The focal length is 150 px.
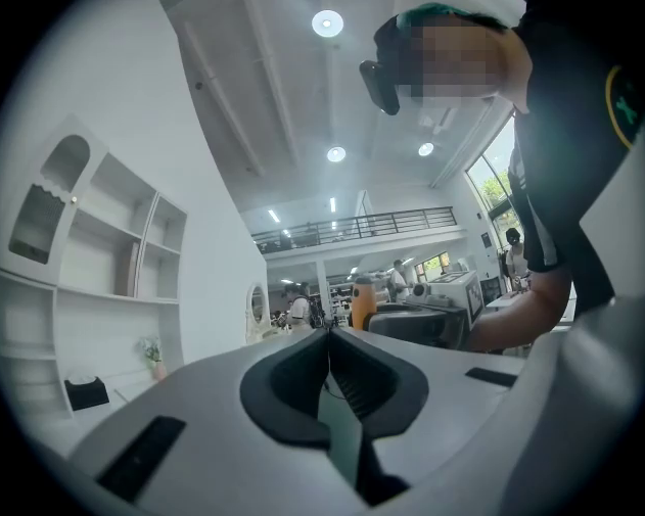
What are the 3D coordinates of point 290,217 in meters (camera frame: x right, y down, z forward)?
(-1.211, -1.563, 5.709)

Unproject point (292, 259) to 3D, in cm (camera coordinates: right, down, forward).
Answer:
(-92.9, 3.3, 478.0)

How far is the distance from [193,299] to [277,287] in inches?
162.86

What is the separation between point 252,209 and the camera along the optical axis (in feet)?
17.562

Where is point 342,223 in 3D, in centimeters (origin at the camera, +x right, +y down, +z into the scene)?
(74.3, -126.6, 549.0)

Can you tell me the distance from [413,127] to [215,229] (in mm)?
6124

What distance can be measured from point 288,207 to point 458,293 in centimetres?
584.5

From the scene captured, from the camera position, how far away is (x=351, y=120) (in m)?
3.632

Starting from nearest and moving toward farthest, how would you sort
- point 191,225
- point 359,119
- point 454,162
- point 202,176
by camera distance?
1. point 191,225
2. point 202,176
3. point 359,119
4. point 454,162

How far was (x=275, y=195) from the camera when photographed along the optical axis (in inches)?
208.81

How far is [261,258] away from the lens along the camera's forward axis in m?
3.028

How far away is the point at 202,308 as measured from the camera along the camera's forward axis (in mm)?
1220

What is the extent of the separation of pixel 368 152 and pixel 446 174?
3.445 m

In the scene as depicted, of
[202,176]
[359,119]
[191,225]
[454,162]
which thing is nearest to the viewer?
[191,225]

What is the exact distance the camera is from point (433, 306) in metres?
0.188

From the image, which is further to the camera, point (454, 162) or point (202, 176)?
point (454, 162)

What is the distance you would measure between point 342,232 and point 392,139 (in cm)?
363.3

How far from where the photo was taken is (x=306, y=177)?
16.342 ft

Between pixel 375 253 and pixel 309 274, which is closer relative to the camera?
pixel 375 253

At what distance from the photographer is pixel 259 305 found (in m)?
2.444

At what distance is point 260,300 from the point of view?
2.517m

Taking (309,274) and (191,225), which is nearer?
(191,225)

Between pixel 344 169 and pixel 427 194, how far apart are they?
3.541 m
